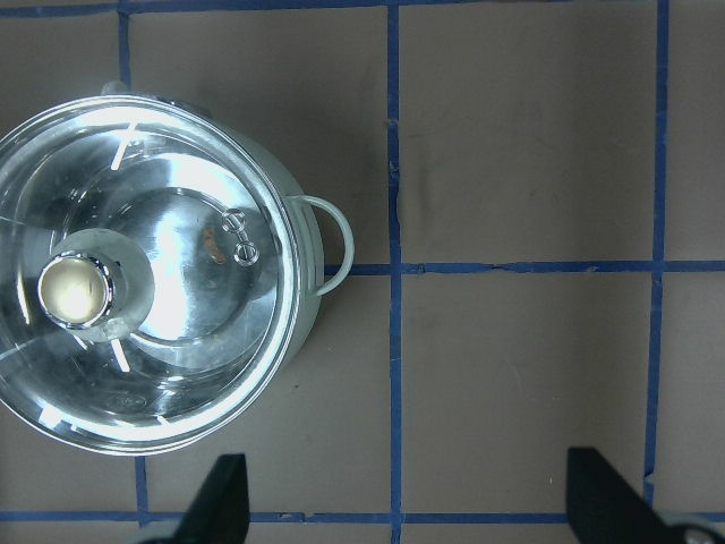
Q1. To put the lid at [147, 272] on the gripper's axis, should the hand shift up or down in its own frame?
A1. up

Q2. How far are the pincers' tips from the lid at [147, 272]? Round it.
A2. 23 centimeters

